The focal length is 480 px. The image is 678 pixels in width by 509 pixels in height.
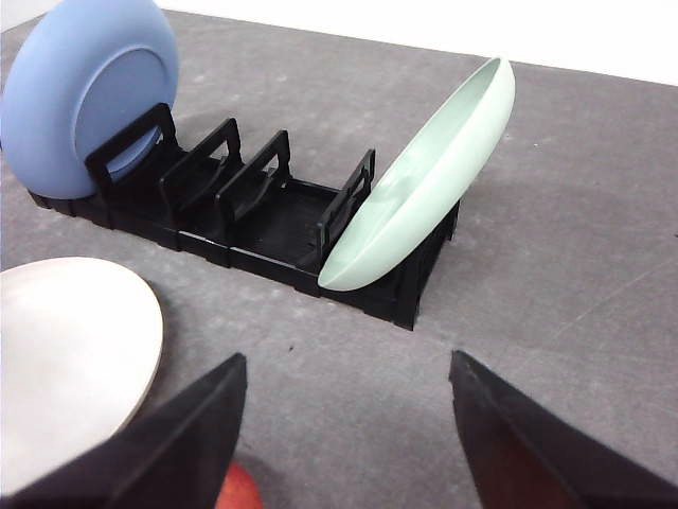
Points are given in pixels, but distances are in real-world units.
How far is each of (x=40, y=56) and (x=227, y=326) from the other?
0.752 ft

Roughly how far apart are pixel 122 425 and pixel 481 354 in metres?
0.25

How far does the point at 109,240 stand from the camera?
0.45 meters

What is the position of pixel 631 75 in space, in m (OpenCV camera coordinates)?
(0.363, -0.227, 0.616)

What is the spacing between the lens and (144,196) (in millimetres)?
466

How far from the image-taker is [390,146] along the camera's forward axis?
535 mm

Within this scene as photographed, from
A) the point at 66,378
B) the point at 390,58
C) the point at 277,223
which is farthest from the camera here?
the point at 390,58

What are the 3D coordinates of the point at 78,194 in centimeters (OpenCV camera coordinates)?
(-23.9, -5.2, 42.7)

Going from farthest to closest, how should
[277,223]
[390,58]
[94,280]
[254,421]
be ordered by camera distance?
1. [390,58]
2. [277,223]
3. [94,280]
4. [254,421]

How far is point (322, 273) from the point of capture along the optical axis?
13.97 inches

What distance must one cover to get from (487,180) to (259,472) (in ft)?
1.12

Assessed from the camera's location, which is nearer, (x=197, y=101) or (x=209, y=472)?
(x=209, y=472)

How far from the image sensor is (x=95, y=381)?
1.131 feet

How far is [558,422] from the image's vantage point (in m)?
0.09

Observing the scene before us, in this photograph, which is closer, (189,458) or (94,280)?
(189,458)

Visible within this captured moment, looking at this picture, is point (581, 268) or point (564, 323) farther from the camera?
point (581, 268)

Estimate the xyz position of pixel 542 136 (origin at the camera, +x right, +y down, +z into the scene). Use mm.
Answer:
(217, -130, 536)

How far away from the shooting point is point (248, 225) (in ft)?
1.44

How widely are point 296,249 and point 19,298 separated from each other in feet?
0.74

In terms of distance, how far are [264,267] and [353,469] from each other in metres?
0.17

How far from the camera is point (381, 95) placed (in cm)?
61.1

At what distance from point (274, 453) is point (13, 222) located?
361 millimetres

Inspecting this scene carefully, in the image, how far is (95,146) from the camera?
1.336 feet
